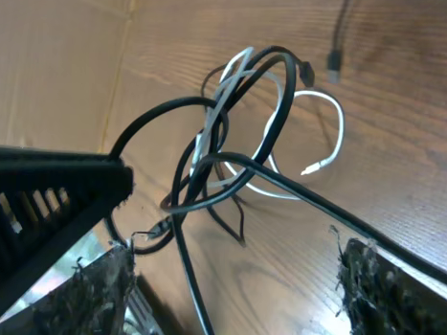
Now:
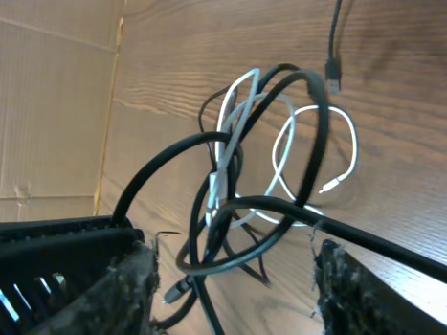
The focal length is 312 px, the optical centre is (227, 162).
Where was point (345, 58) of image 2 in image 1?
[343, 49]
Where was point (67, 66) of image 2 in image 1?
[80, 27]
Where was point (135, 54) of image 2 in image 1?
[147, 22]
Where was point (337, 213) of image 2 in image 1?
[314, 191]
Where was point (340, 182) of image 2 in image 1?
[321, 162]
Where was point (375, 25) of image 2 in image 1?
[372, 19]
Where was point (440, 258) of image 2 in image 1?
[396, 237]
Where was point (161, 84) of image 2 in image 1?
[169, 55]
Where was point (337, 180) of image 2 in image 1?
[321, 163]
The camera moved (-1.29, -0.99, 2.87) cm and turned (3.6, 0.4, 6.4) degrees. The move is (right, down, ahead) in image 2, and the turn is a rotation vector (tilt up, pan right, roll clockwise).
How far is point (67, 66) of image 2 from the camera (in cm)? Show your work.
Match in image 1: (80, 27)
Lens distortion: small
Corrected for the turn = (80, 27) rotated by (-3.6, -0.4, -6.4) degrees = (68, 66)
Parallax in x = 68 - 67 = 1 px, too small to triangulate
Depth by eye ~ 72.1 cm
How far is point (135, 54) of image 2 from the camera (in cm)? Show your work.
Match in image 1: (147, 22)
Lens distortion: small
Corrected for the turn = (147, 22) rotated by (-3.6, -0.4, -6.4) degrees = (133, 54)
Parallax in x = 133 - 135 = -2 px, too small to triangulate
Depth by eye ~ 70.7 cm
